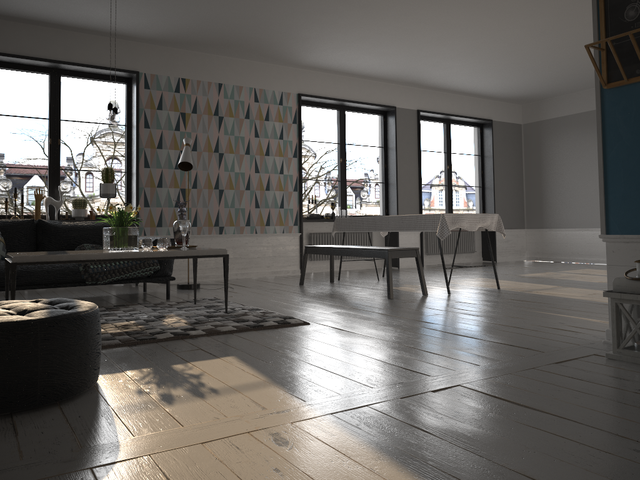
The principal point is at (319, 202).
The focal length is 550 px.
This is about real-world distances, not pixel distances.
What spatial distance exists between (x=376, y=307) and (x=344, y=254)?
127 centimetres

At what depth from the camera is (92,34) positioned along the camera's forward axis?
258 inches

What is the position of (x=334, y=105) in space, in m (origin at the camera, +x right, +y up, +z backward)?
(0.23, 1.50, -8.63)

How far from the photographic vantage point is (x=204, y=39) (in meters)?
6.78

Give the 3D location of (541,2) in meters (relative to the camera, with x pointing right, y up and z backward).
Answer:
(2.33, 2.10, -5.82)

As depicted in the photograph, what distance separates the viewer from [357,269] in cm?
879

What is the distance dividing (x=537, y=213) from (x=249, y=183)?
5.80m

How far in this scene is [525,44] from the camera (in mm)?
7139

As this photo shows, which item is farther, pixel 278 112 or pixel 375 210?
pixel 375 210

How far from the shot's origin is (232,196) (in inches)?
293

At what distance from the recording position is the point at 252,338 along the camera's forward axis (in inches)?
130

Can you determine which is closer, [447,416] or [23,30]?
[447,416]

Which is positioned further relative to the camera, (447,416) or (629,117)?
(629,117)

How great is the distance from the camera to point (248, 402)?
2.09 m

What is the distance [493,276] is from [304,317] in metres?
3.93

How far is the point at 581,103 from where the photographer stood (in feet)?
31.7

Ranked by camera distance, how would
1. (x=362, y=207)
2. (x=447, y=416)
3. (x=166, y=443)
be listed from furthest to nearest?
(x=362, y=207), (x=447, y=416), (x=166, y=443)

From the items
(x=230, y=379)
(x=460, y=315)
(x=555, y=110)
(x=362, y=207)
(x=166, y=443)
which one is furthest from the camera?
(x=362, y=207)

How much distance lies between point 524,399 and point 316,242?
6.34 m

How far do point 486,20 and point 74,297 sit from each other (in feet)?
17.6

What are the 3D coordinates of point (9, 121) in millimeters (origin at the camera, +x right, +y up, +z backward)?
(-18676, 4854, -33279)

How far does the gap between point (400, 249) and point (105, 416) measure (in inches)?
143

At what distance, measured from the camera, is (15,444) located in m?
1.71
